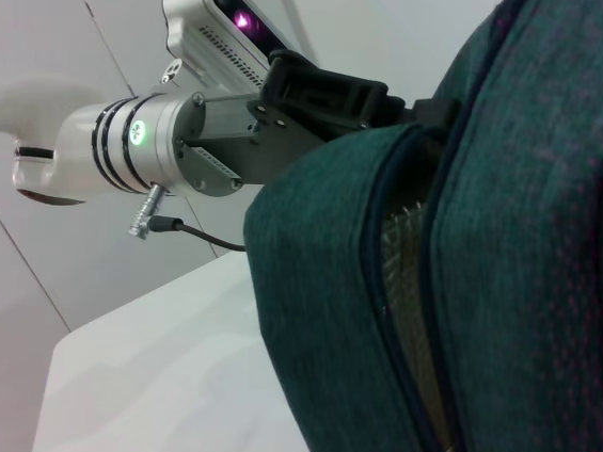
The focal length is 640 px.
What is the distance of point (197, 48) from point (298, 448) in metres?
0.236

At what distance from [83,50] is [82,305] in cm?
53.4

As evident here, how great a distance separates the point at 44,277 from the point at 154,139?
1119 mm

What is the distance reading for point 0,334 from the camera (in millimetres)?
1384

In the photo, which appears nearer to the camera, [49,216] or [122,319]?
[122,319]

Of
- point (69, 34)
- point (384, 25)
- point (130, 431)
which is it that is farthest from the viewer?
point (69, 34)

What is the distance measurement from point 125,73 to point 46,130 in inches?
33.90

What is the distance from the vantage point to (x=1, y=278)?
52.95 inches

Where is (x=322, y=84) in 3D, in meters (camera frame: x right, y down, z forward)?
(0.009, -0.059, 0.273)

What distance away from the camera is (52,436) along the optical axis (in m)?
0.501

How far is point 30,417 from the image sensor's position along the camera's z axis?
1.478 meters

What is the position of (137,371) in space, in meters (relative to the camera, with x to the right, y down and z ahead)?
(-0.138, 0.122, 0.543)

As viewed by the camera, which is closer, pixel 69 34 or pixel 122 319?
pixel 122 319

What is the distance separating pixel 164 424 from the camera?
449 millimetres

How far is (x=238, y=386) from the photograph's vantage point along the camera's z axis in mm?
453

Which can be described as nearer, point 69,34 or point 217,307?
point 217,307

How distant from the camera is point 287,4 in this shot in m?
1.142

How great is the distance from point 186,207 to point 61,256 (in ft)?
0.899

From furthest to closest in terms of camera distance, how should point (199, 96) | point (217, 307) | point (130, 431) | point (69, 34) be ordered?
1. point (69, 34)
2. point (217, 307)
3. point (130, 431)
4. point (199, 96)

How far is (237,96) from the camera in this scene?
320mm

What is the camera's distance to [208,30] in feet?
1.203

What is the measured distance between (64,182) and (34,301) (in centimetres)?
106.5

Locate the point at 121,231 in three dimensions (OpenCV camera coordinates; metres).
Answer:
(-0.378, 0.013, 1.363)
